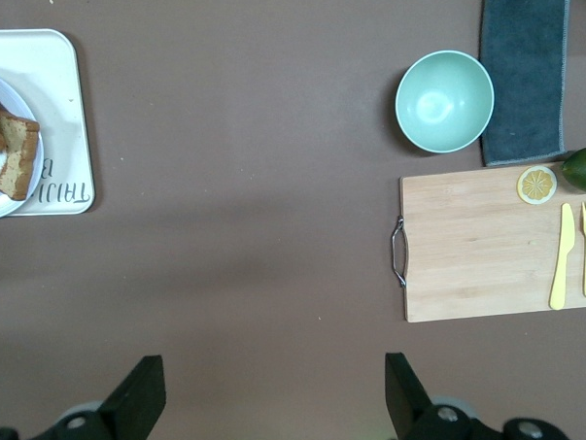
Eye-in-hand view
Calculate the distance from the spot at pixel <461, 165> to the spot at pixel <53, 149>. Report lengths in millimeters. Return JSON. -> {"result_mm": 618}
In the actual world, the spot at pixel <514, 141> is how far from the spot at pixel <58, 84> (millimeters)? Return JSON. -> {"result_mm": 680}
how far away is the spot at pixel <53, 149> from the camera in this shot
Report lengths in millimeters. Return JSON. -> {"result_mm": 573}
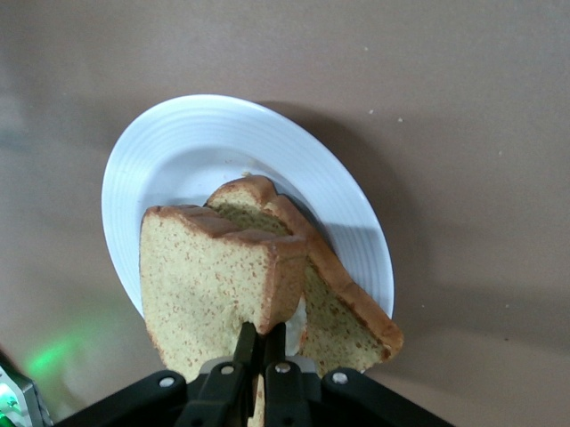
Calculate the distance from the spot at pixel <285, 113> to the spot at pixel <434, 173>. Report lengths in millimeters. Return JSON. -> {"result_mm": 91}
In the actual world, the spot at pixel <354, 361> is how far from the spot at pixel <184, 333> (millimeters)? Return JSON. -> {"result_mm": 93}
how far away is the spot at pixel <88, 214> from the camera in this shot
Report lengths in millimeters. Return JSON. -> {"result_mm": 321}
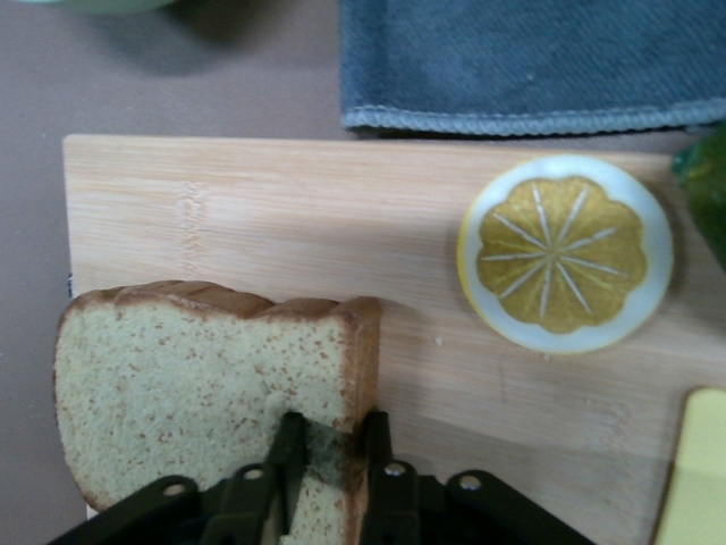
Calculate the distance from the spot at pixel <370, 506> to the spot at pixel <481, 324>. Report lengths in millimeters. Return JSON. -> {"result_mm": 68}
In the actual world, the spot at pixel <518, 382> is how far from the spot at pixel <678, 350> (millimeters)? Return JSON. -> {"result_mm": 45}
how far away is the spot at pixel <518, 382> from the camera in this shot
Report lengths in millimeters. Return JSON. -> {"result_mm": 140}
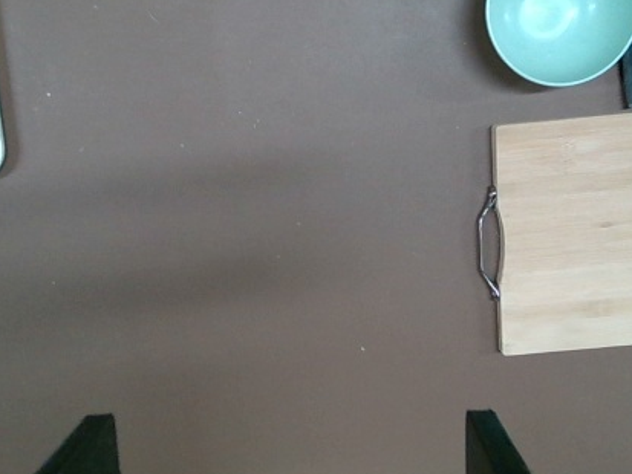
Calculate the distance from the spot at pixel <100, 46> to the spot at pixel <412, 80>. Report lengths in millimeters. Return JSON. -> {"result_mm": 294}
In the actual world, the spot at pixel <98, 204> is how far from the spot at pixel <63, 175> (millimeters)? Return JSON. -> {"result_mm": 44}
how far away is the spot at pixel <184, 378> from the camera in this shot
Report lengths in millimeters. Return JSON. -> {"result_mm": 633}
